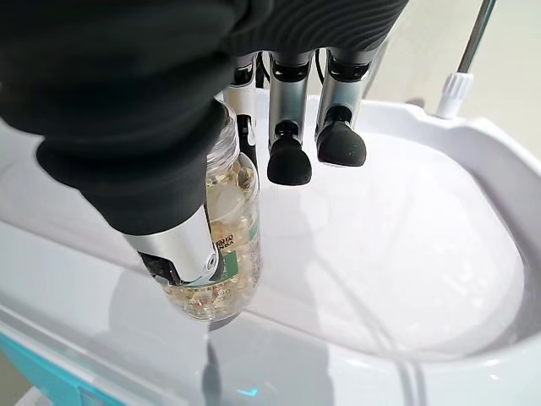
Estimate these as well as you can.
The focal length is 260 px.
<question>Which lies at the greater depth: the bottle at (x=224, y=253) or the surface at (x=167, y=313)?</question>
<answer>The surface at (x=167, y=313).</answer>
<question>How far from the surface at (x=134, y=227) is the bottle at (x=224, y=253) in inches?</question>
<answer>2.0 in.</answer>
<question>The surface at (x=192, y=326) further away than the surface at (x=134, y=227)? Answer yes or no.</question>
<answer>Yes.</answer>
